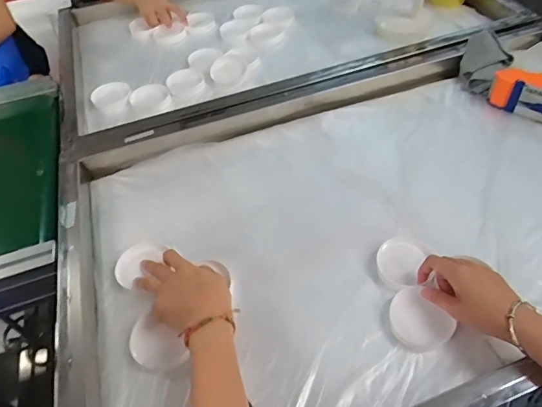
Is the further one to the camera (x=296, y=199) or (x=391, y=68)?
(x=391, y=68)

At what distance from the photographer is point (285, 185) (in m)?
0.680

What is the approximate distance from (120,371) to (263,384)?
6.85 inches

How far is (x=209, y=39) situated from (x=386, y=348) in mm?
853

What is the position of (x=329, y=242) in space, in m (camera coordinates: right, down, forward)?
(0.083, 0.056, 0.607)

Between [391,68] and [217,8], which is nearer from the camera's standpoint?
[391,68]

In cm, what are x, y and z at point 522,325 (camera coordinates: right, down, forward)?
(26.2, 12.6, 42.7)

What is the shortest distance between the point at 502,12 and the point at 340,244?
2.495ft

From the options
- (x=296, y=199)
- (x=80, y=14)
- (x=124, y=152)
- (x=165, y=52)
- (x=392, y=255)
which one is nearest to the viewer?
(x=392, y=255)

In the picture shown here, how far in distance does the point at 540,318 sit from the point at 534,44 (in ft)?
2.424

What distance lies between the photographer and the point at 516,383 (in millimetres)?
427

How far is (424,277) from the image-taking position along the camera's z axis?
20.90 inches

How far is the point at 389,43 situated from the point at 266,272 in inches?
26.80

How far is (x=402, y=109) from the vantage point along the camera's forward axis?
0.809m

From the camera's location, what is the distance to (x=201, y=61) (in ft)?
3.167

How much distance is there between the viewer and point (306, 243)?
611mm

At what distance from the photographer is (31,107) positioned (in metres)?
0.914

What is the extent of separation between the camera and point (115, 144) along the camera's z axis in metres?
0.763

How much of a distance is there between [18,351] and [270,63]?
0.910 meters

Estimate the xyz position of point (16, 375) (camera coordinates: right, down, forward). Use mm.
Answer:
(-606, 411, 1074)

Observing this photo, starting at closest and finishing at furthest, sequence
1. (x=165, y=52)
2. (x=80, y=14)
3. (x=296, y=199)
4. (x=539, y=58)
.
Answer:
(x=296, y=199) → (x=539, y=58) → (x=165, y=52) → (x=80, y=14)

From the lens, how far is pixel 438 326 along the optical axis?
19.53 inches

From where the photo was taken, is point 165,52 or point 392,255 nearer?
point 392,255
